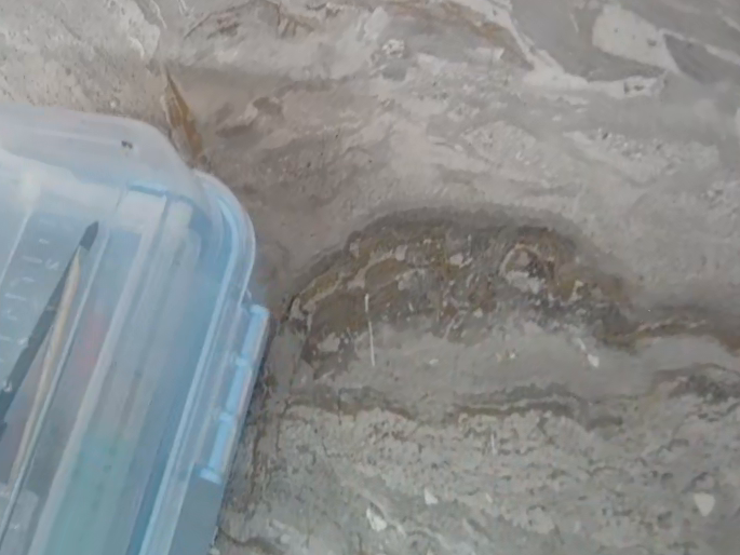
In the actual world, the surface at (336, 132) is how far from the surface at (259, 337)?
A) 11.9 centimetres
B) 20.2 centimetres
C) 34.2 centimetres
A)
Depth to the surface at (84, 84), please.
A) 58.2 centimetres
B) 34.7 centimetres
B)
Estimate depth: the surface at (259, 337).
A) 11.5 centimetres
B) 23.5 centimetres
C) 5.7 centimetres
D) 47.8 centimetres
B)
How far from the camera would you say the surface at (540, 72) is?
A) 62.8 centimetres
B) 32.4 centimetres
B)
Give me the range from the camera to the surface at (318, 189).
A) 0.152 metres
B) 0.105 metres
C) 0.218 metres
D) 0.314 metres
D)
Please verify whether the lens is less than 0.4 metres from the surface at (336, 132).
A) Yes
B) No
A)
